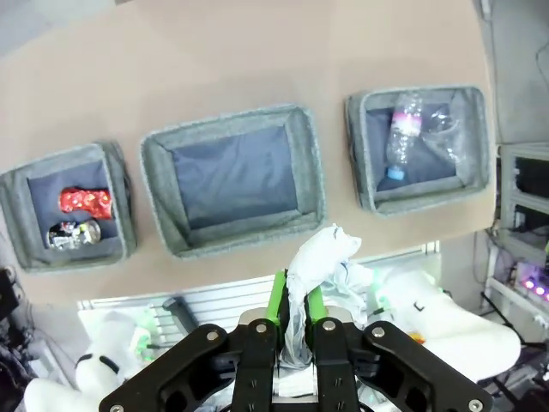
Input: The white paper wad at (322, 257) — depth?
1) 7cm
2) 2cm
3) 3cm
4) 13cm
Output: 4
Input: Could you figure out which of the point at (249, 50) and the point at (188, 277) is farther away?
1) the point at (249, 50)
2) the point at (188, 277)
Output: 2
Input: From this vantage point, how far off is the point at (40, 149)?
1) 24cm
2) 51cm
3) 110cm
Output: 2
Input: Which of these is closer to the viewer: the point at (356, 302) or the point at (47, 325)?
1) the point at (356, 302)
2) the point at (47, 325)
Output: 1
